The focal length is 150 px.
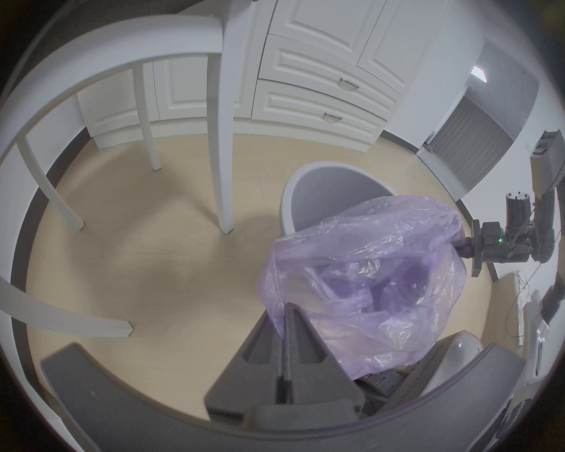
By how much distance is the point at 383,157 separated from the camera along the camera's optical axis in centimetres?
100.0

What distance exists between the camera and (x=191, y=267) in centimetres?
30.1

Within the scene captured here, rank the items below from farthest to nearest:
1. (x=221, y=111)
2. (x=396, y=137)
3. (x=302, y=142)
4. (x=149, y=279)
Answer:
(x=396, y=137) → (x=302, y=142) → (x=149, y=279) → (x=221, y=111)

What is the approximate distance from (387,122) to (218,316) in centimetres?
120.4

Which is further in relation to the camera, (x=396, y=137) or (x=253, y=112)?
(x=396, y=137)

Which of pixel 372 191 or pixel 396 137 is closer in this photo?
pixel 372 191

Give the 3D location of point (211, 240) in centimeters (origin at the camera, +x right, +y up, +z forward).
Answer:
(-17.1, -3.3, 34.7)

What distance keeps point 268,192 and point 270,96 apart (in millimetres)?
437

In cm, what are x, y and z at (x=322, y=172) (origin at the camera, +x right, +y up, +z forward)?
(5.7, 7.6, 20.4)

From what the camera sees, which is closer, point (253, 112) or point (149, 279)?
point (149, 279)

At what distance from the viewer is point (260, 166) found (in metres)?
0.543

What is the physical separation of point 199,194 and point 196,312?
0.318 metres

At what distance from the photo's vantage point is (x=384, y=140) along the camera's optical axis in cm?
136.3

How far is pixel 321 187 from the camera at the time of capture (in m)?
0.225

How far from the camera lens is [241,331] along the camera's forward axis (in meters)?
0.261

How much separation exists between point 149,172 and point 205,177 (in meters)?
0.218

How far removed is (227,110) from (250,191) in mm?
321

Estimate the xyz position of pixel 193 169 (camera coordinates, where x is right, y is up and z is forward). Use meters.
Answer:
(-0.304, 0.194, 0.458)

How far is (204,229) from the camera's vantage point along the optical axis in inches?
14.02

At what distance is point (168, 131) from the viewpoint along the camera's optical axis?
510 mm

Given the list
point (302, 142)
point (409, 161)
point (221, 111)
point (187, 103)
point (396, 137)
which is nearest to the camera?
point (221, 111)

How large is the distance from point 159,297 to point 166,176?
1.243 feet

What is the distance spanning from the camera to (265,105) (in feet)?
1.802
